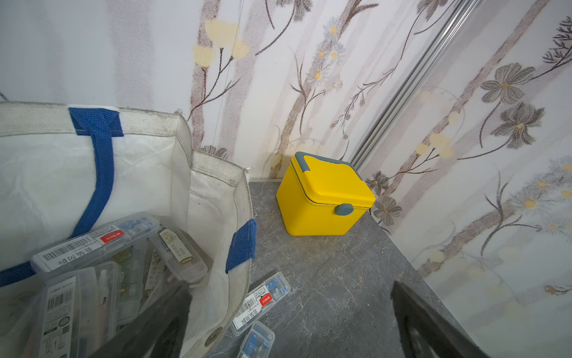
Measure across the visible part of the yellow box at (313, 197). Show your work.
Real span ≈ 23.4 cm
Edges: (278, 189), (367, 210)
Span in the image = sqrt((367 - 278)^2 + (210 - 189)^2) = 91 px
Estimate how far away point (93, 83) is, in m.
0.329
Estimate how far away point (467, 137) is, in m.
0.585
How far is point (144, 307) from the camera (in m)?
0.259
